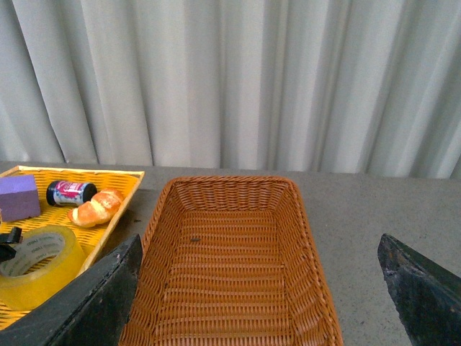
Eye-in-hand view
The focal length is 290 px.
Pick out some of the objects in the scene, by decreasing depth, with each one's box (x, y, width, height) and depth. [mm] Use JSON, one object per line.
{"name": "black cylindrical bottle", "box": [46, 180, 51, 25], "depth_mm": 544}
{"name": "purple block", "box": [0, 174, 40, 48], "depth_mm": 505}
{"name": "orange croissant", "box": [68, 189, 56, 39], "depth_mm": 497}
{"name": "yellow basket", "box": [0, 166, 144, 164], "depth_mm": 485}
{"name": "brown basket", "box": [119, 177, 224, 169], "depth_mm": 444}
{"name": "yellow tape roll", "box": [0, 226, 86, 85], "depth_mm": 357}

